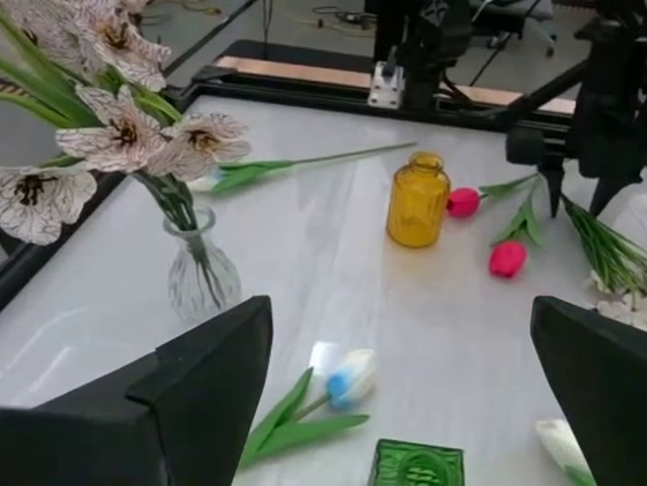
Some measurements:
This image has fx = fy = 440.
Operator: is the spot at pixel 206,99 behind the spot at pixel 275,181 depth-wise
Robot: Yes.
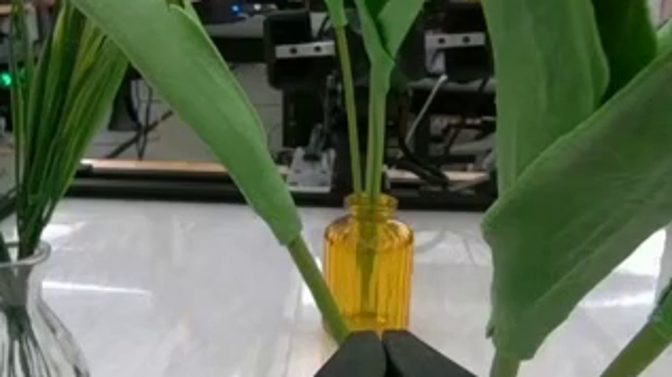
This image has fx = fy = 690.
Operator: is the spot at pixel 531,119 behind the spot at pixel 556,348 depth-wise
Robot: No.
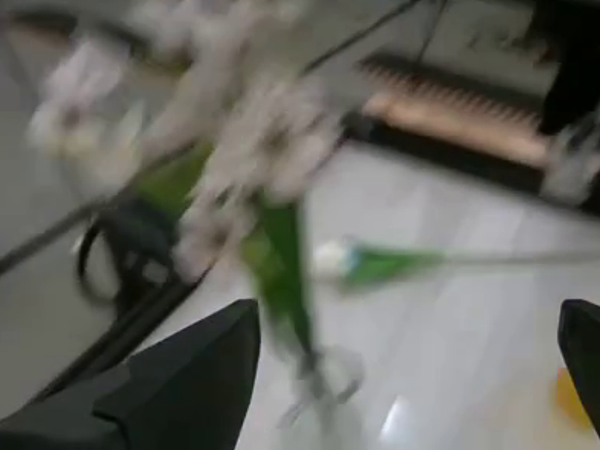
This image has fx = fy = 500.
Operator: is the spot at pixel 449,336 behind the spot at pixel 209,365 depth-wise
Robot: Yes.
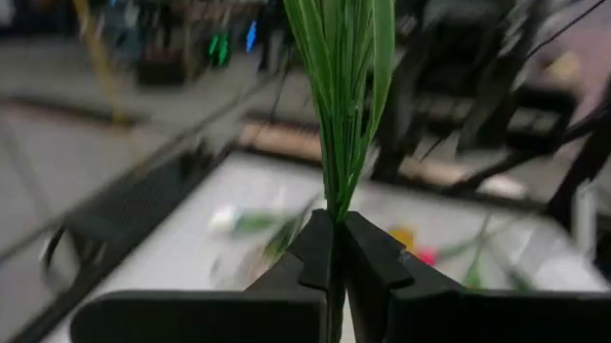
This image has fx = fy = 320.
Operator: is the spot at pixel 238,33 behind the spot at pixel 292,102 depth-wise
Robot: Yes.
